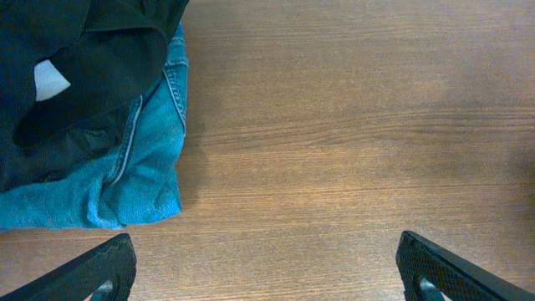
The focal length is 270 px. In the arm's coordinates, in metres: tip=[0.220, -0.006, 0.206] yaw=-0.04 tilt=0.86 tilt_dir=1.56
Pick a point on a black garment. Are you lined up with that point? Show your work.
Black garment: pixel (103, 38)
Where the gripper would land, going straight down: (272, 260)
Offset right in the image ≈ -0.151 m
Offset up in the image ≈ 0.180 m
Image right, in the arm's axes = (cos(yaw), sin(yaw)) = (cos(-0.04), sin(-0.04)) = (0.999, -0.040)
Image up, in the arm's axes = (-sin(yaw), cos(yaw)) = (0.040, 0.999)
Move = offset right × image right + offset up × image up = -0.151 × (0.999, -0.040) + 0.180 × (0.040, 0.999) = (-0.144, 0.186) m
Goal = tip + move = (0.220, -0.006) + (-0.144, 0.186) = (0.076, 0.180) m
Length of the move = √((-0.144)² + 0.186²) = 0.235 m
Lined up (within 0.02 m)? 0.235 ≥ 0.02, so no
